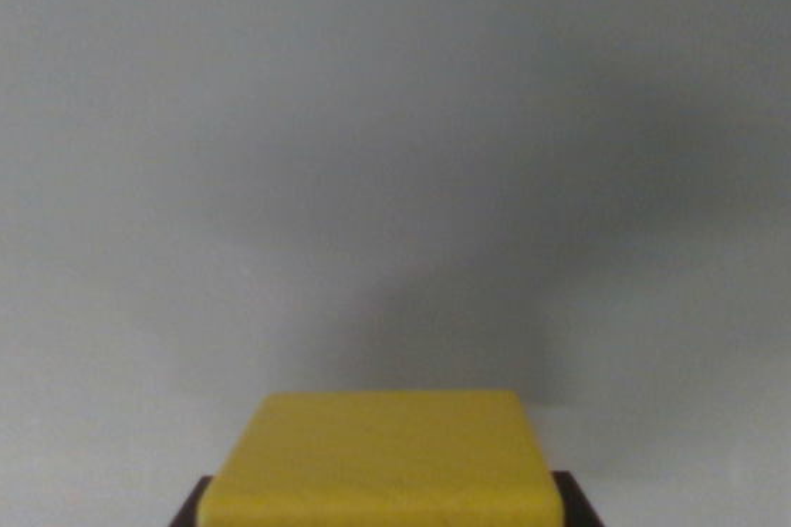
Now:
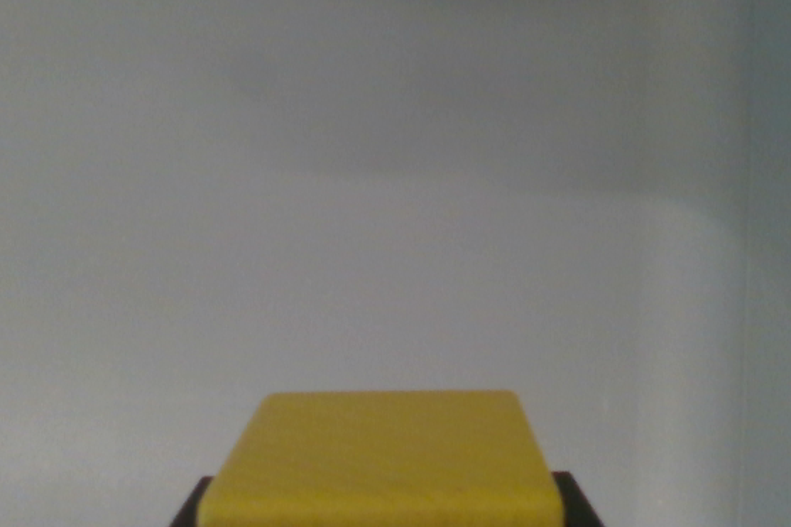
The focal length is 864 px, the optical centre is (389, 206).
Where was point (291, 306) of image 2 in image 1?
[221, 310]
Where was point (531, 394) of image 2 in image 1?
[615, 452]
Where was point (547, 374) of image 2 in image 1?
[641, 420]
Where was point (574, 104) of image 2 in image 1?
out of view
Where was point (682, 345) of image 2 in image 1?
out of view
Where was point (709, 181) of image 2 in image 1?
out of view
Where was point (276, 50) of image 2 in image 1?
out of view
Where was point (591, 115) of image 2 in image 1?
out of view
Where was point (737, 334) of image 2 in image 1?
out of view
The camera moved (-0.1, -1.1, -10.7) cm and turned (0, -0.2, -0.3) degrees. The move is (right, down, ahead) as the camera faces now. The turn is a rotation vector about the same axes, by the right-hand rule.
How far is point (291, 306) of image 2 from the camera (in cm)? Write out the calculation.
In image 1: (221, 310)
Lens distortion: small
Corrected for the turn = (221, 310) rotated by (0, 0.2, 0.3) degrees = (224, 309)
Disparity in x = 224 - 291 = -67 px
Pixels from centre = 224 - 389 = -165 px
Depth = (focal length * move right - pixels from centre * move ahead) / disparity = (864 * (-0.1) - (-165) * (-10.7)) / (-67) = (-86.4 - 1765.5) / (-67) = -1851.9 / (-67) = 27.6 cm
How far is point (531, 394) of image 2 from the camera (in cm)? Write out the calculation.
In image 1: (615, 452)
Lens distortion: small
Corrected for the turn = (615, 452) rotated by (0, 0.2, 0.3) degrees = (617, 453)
Disparity in x = 617 - 531 = 86 px
Pixels from centre = 617 - 389 = 228 px
Depth = (focal length * move right - pixels from centre * move ahead) / disparity = (864 * (-0.1) - 228 * (-10.7)) / 86 = (-86.4 - (-2439.6)) / 86 = 2353.2 / 86 = 27.4 cm
